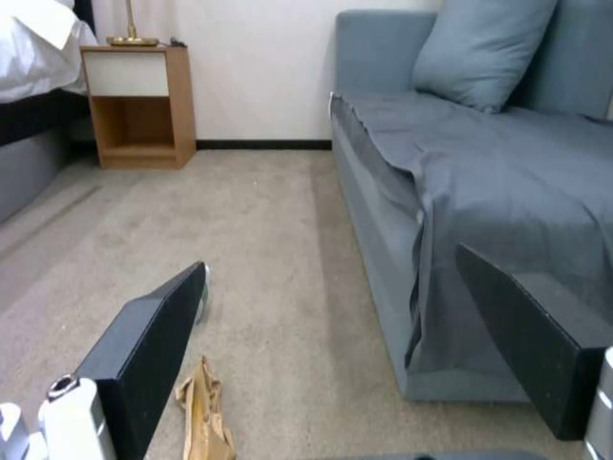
Question: Tell which is farther away: pixel column 394, row 22 or the crumpled brown paper bag at column 204, row 408.
Answer: pixel column 394, row 22

Question: Where along the depth axis is pixel column 480, row 62, counting from the camera? In centimetres, please. Round it. Spell it out.
Answer: one hundred seven centimetres

Question: Is pixel column 219, row 85 less than 360 centimetres out from the lens?
Answer: yes

Question: Measure how far pixel column 480, row 62 and the crumpled brown paper bag at column 204, row 408 are from each other. In centimetres, please. Round it. Spell it out.
Answer: one hundred fifteen centimetres

